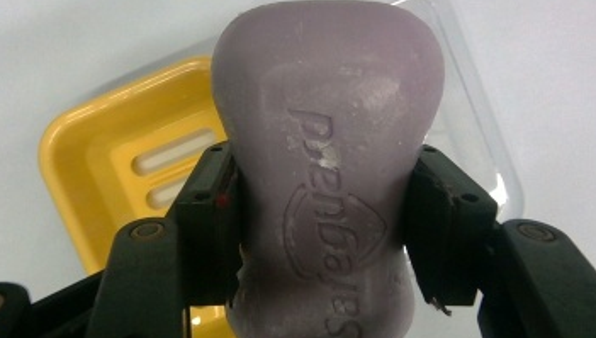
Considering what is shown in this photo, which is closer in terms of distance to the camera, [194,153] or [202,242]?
[202,242]

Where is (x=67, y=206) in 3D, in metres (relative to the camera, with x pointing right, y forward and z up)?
(-0.093, 0.145, -0.015)

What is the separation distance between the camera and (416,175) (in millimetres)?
83

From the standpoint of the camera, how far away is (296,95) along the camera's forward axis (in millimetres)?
70

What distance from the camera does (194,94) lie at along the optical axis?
0.16 metres

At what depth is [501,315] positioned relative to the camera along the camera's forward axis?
68mm

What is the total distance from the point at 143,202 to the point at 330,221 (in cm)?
12.4

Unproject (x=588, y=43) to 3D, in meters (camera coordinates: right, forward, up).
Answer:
(0.142, 0.182, 0.062)

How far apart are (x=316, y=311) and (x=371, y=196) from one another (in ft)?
0.09

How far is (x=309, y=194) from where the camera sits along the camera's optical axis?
0.08 metres

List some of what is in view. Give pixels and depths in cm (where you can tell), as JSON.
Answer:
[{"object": "clear plastic lid", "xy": [469, 114]}, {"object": "purple soap bar", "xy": [325, 165], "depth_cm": 7.4}, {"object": "yellow soap dish", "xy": [95, 150], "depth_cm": 16.3}]

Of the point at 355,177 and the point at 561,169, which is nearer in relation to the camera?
the point at 355,177

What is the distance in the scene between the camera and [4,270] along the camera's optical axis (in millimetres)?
184

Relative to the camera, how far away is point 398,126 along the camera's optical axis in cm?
7.2

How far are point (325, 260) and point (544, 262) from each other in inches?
1.54

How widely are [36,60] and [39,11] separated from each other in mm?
24

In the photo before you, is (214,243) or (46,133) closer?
(214,243)

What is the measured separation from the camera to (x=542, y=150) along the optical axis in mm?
187
